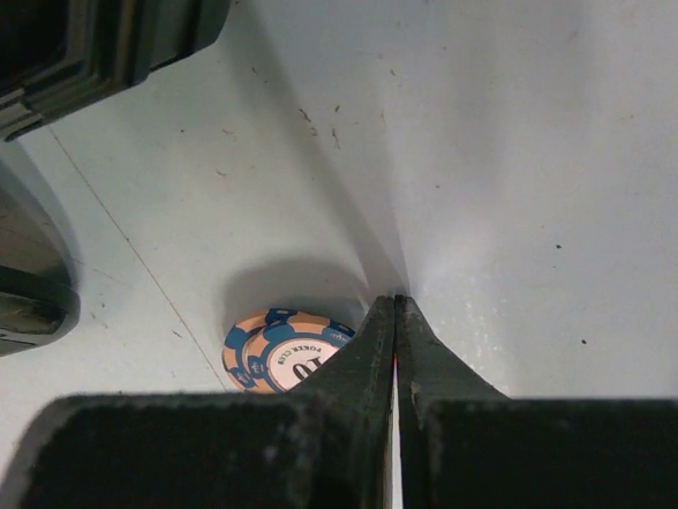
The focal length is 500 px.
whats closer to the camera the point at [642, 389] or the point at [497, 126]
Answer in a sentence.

Comparing how far the point at [642, 389] and the point at [497, 126] are from the camera, the nearer is the point at [497, 126].

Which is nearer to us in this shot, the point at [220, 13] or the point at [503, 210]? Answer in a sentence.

Comparing the point at [220, 13] and the point at [503, 210], the smaller distance from the camera belongs to the point at [220, 13].

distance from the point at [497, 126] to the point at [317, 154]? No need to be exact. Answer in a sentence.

The segment joining the point at [497, 126] and the point at [317, 154] has a length of 45 mm.

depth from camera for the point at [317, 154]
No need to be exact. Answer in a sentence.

The image puts the point at [317, 154] at a depth of 127 mm.

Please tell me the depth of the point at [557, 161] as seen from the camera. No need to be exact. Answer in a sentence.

The range from the camera to the point at [557, 161] is 115 mm.

